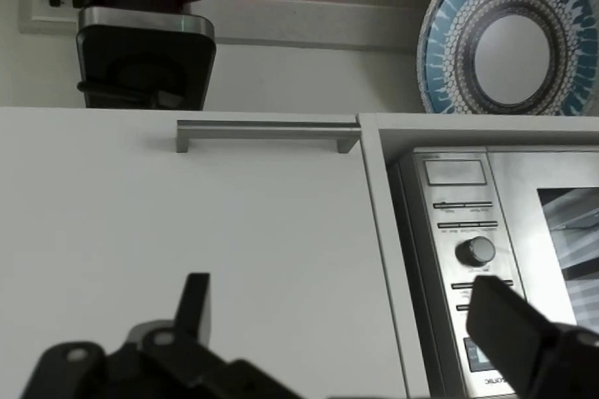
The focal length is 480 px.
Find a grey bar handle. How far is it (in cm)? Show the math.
Pixel: (193, 128)
Edges: (177, 136), (360, 136)
Size in the image = 360 - 177 = 183 px
True size: about 18.4 cm
Distance = focal length * true size / size in the image = 480 * 18.4 / 183 = 48.3 cm
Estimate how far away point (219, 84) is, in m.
0.918
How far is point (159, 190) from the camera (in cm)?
44.6
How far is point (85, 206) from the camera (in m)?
0.426
